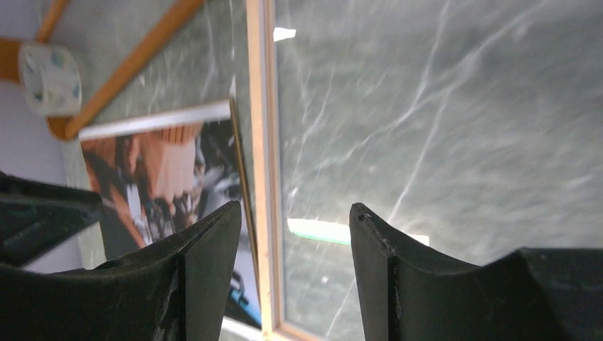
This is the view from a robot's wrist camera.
range to the spot at (455, 263)	3.0 inches
range to the spot at (424, 69)	9.2 inches
range to the spot at (210, 266)	4.0 inches
range to the spot at (131, 219)	20.3 inches
range to the spot at (104, 153)	20.7 inches
range to the spot at (163, 72)	15.8 inches
the spot at (99, 135) depth value	20.5 inches
the spot at (455, 263)–the spot at (424, 69) distance	7.6 inches
